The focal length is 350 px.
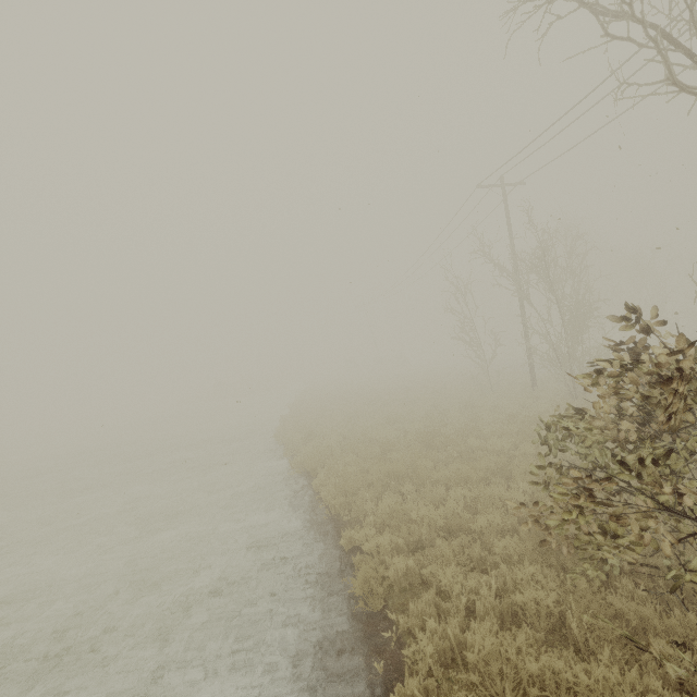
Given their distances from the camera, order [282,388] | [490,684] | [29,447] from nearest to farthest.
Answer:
[490,684]
[29,447]
[282,388]

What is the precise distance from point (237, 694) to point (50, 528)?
11.0m

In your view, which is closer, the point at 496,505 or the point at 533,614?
the point at 533,614

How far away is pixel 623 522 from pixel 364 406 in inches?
722

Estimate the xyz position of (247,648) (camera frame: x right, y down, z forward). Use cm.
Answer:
(-150, 447, 520)

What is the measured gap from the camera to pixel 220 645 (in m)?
5.40

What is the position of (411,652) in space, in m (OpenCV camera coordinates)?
(0.80, 3.90, 4.47)

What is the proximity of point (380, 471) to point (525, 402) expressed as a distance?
9.29 m

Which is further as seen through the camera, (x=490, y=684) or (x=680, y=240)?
(x=680, y=240)

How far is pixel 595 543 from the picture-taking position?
155 inches

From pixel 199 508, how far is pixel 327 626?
25.0ft

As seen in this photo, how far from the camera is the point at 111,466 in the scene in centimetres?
1858

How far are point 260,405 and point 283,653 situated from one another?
33958 mm

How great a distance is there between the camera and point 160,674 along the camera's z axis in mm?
5102

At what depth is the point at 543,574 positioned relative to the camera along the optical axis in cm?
514

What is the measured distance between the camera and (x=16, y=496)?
51.5ft

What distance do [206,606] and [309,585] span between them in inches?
78.8

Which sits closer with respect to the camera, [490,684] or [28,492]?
[490,684]

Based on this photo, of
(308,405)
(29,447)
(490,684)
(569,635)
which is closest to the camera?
(490,684)
